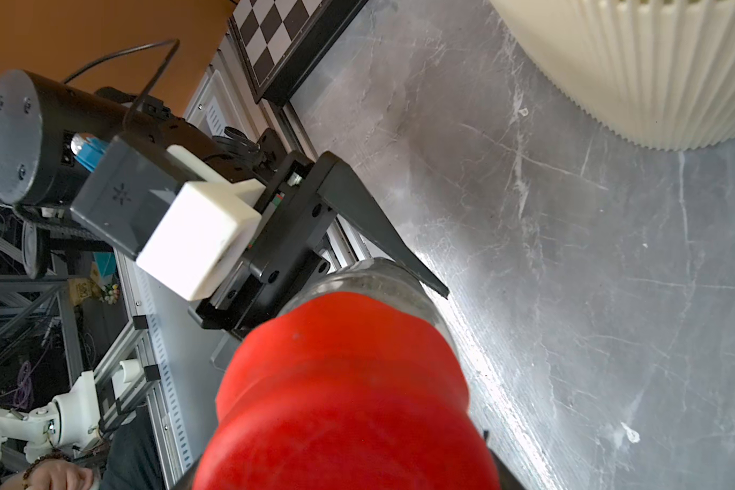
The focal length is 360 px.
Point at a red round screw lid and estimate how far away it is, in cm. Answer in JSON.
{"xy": [345, 450], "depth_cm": 6.1}
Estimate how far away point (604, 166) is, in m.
0.277
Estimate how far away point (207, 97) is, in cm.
63.5
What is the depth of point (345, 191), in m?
0.176
